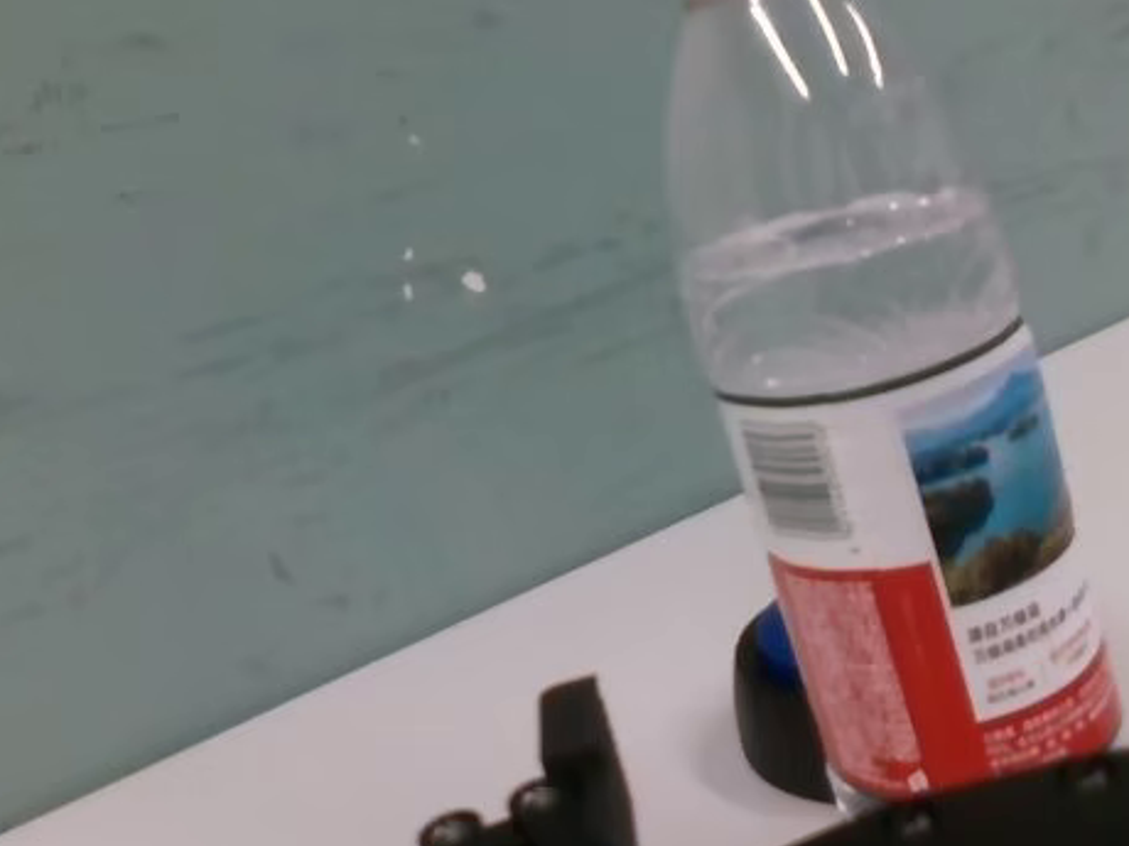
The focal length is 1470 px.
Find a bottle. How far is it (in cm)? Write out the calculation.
Location: (867, 327)
Opposite edges: (698, 354), (1015, 276)
Span in pixels = √((1015 - 698)² + (354 - 276)²) = 326 px
Actual span ≈ 6.4 cm
Distance = focal length × actual span / span in pixels = 1470 × 6.4 / 326 = 28.9 cm
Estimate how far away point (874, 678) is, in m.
0.30
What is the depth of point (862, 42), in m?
0.29
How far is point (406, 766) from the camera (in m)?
0.48
